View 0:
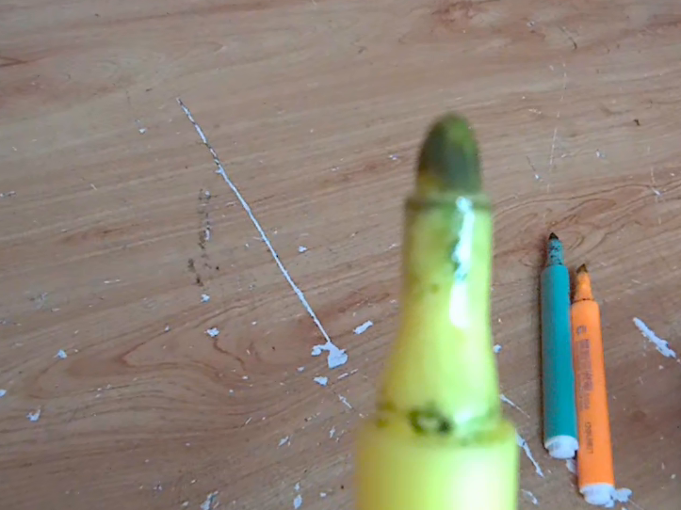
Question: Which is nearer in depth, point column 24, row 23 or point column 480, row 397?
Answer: Between point column 480, row 397 and point column 24, row 23, the nearer to the camera turns out to be point column 480, row 397.

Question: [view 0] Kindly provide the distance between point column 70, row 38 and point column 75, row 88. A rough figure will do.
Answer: distance from point column 70, row 38 to point column 75, row 88 is roughly 4 cm

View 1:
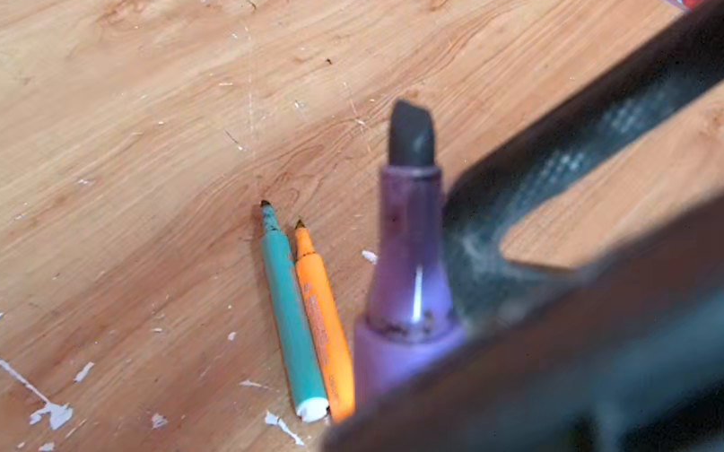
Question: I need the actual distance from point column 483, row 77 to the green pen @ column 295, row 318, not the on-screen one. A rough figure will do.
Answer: A string stretched from point column 483, row 77 to the green pen @ column 295, row 318 would measure 23 cm.

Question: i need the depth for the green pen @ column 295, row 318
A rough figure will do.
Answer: The distance between the lens and the green pen @ column 295, row 318 is 30 cm.

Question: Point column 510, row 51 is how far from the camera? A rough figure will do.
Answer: The distance from the camera to point column 510, row 51 comes out to 46 cm.

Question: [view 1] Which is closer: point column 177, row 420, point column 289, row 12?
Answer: Of point column 177, row 420 and point column 289, row 12, the camera is closer to point column 177, row 420.

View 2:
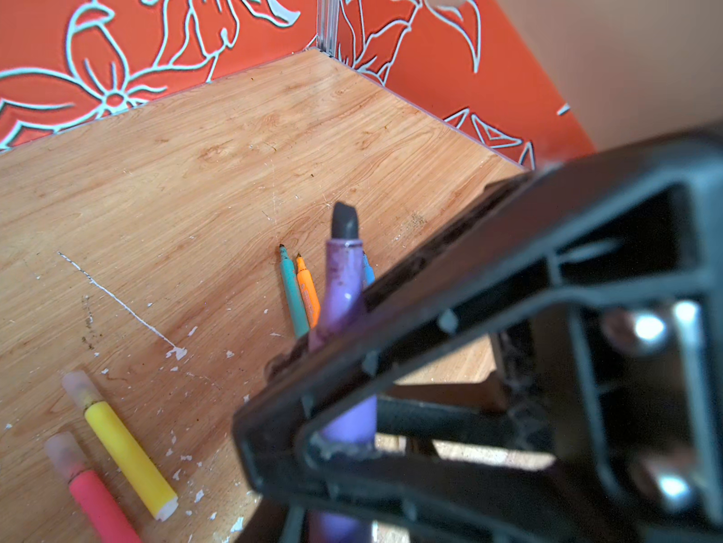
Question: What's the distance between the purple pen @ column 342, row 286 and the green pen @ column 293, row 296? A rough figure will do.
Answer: As the crow flies, the purple pen @ column 342, row 286 to the green pen @ column 293, row 296 is 25 cm.

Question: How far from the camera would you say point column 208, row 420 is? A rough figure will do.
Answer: The range from the camera to point column 208, row 420 is 25 cm.

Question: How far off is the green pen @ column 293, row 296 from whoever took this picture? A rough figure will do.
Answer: Measured from the camera, the green pen @ column 293, row 296 is 31 cm away.

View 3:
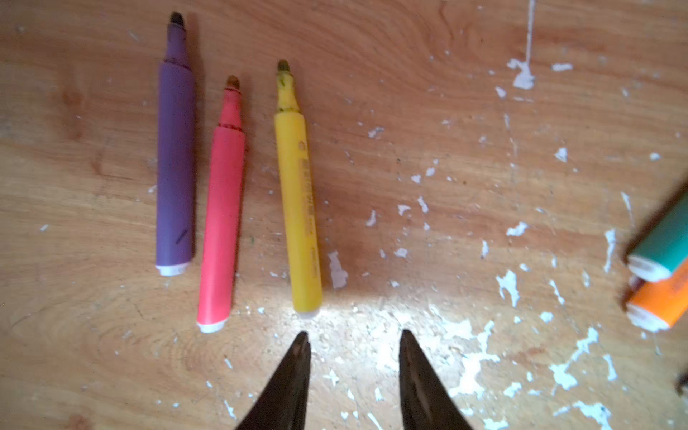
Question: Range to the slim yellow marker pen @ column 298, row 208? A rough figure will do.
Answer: The estimated depth of the slim yellow marker pen @ column 298, row 208 from the camera is 12 cm.

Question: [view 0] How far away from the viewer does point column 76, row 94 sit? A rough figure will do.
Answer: The distance from the camera to point column 76, row 94 is 38 cm.

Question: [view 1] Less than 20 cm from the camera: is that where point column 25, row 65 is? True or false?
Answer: False

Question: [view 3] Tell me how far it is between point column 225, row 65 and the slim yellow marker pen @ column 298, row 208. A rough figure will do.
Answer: In the real scene, point column 225, row 65 and the slim yellow marker pen @ column 298, row 208 are separated by 8 cm, point to point.

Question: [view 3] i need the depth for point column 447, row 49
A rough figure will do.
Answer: The distance between the lens and point column 447, row 49 is 13 cm.

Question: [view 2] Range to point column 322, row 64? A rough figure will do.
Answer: From the lens, point column 322, row 64 is about 62 cm away.

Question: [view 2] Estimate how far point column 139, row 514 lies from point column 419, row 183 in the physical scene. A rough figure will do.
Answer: distance from point column 419, row 183 to point column 139, row 514 is roughly 45 cm

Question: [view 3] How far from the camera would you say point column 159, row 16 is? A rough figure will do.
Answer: Measured from the camera, point column 159, row 16 is 13 cm away.

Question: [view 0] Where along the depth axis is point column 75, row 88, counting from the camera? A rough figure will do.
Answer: The camera is separated from point column 75, row 88 by 38 cm.

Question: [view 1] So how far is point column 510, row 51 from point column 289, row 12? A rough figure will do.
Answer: The direct distance between point column 510, row 51 and point column 289, row 12 works out to 17 cm.

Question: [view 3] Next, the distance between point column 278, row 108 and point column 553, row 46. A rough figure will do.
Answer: Straight-line distance, point column 278, row 108 to point column 553, row 46: 15 cm.

